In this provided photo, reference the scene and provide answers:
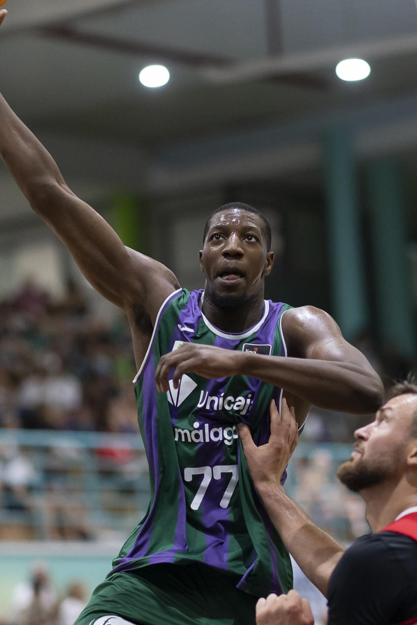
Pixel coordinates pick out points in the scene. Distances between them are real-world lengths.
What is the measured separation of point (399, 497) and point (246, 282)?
3.77 feet

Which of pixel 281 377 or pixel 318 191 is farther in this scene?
pixel 318 191

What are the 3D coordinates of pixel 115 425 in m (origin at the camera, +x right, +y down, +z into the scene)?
(-1.26, 1.54, 17.67)

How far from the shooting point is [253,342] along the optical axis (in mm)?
4438

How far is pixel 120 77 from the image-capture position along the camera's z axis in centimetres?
2084

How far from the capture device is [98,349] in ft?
66.9

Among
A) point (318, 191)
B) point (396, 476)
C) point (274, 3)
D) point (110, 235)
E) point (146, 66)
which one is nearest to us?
point (396, 476)

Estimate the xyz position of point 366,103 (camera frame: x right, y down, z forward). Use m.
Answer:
(2.76, -3.64, 22.54)

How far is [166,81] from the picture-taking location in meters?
20.6

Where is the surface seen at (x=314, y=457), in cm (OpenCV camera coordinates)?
(137, 187, 1669)

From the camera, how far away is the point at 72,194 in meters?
4.51

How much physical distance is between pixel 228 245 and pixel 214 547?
1.02m

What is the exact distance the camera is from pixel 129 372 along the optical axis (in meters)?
22.1

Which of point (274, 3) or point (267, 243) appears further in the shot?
point (274, 3)

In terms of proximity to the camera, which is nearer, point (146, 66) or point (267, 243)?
point (267, 243)

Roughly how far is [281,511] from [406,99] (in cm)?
1903

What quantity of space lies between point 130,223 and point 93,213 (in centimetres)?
2011

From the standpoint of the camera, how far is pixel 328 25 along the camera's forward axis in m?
19.0

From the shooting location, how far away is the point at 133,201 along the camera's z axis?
2467 centimetres

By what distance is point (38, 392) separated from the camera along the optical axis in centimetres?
1792

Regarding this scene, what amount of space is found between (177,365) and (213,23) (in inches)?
621

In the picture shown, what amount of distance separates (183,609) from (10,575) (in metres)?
10.1

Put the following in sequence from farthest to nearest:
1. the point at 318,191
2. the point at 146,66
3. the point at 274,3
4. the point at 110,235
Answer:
1. the point at 318,191
2. the point at 146,66
3. the point at 274,3
4. the point at 110,235
